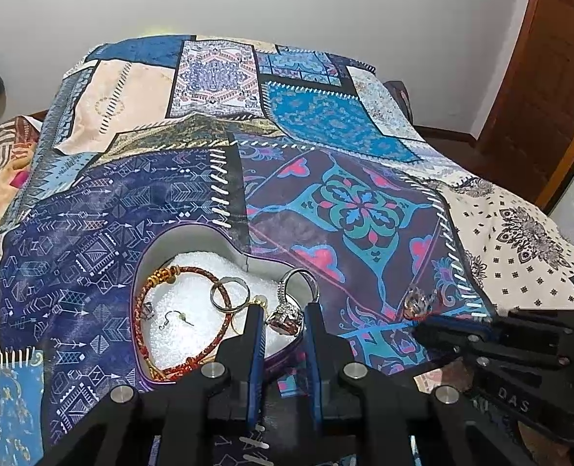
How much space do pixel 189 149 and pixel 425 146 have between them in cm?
49.0

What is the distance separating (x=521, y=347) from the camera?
14.4 centimetres

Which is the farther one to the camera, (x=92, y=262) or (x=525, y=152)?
(x=525, y=152)

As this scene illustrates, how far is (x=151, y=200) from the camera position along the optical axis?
216 mm

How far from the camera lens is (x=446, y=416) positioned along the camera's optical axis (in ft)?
0.188

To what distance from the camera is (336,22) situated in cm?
118.1

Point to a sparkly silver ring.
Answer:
(287, 312)

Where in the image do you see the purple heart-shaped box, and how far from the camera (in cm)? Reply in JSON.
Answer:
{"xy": [197, 236], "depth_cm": 17.7}

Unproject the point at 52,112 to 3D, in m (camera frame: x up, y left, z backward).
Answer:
(0.212, 0.407, -0.370)

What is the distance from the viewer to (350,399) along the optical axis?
0.231 feet

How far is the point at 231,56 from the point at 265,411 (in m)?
0.674

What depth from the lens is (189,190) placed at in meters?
0.224

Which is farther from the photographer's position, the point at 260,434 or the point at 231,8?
the point at 231,8

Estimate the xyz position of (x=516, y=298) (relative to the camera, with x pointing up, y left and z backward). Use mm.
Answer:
(-59, -210, -209)

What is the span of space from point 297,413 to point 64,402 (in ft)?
0.433

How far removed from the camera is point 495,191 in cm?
31.3

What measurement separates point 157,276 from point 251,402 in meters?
0.101

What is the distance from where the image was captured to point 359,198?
25.4cm
